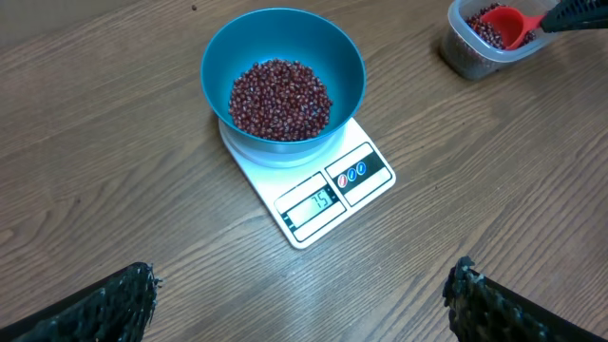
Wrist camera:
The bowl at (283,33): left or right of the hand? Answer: Left
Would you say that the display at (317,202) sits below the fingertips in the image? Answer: No
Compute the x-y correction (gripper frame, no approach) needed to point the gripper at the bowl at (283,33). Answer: 3 centimetres left, then 6 centimetres up
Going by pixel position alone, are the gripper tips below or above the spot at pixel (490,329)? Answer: Above
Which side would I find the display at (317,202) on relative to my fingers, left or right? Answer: Right
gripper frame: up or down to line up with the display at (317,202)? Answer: Down
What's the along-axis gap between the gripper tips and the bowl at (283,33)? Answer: 32 centimetres
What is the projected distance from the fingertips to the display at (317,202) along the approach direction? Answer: 23 centimetres
